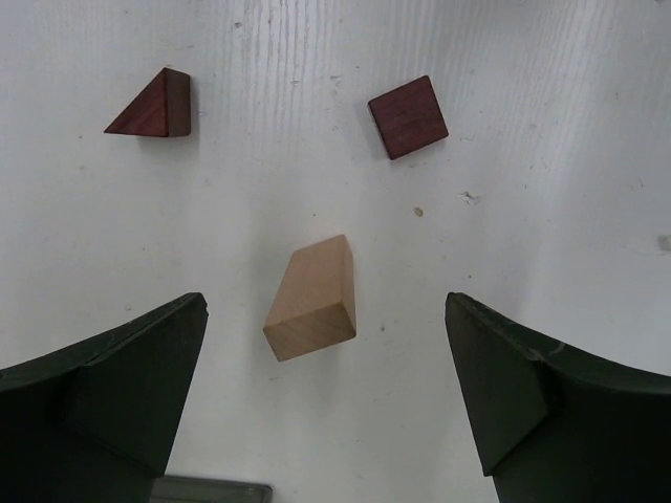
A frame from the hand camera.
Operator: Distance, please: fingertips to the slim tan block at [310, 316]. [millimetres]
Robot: Around 11 millimetres, I'd say.
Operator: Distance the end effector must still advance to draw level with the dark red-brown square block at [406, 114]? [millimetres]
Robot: Still 88 millimetres.
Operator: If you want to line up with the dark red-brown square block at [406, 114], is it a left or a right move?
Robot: I'd say right.
